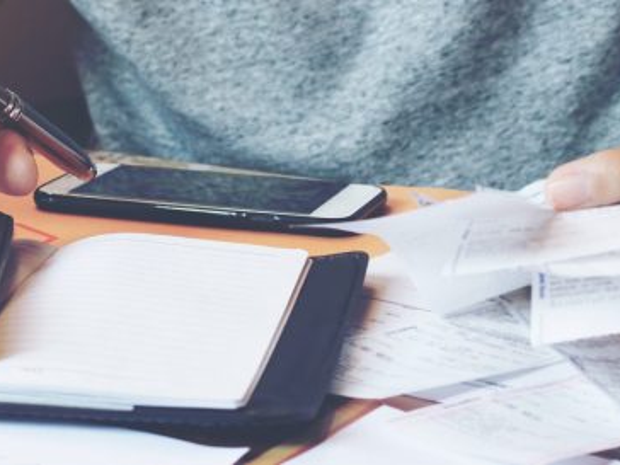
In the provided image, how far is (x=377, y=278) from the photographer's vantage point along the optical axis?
609 millimetres

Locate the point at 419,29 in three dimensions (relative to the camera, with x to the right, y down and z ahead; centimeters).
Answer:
(10, -18, 100)

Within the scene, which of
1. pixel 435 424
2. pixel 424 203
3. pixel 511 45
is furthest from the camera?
pixel 511 45

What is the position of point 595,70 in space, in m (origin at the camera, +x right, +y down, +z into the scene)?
(0.25, -0.14, 0.99)

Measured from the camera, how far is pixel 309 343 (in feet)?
1.59

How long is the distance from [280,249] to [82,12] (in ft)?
1.82

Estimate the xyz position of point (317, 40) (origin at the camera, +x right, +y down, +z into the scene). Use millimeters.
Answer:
(7, -180, 1026)

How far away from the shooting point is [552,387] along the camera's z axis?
0.48 metres

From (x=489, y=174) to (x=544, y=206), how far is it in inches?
20.9

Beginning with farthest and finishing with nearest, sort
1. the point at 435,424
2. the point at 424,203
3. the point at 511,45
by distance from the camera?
1. the point at 511,45
2. the point at 424,203
3. the point at 435,424

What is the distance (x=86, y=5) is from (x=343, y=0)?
248mm

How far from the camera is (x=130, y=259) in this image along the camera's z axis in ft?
1.83

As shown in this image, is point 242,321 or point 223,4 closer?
point 242,321

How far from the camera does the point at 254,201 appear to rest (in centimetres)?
72

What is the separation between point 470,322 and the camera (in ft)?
1.80

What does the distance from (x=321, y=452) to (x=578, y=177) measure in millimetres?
179

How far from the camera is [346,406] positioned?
458mm

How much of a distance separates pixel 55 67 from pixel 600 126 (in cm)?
68

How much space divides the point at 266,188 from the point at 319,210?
7cm

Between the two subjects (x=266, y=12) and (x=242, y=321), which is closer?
(x=242, y=321)

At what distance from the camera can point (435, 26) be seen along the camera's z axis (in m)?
0.99

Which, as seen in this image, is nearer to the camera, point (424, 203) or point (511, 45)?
point (424, 203)

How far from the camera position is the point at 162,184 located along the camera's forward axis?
2.51 ft
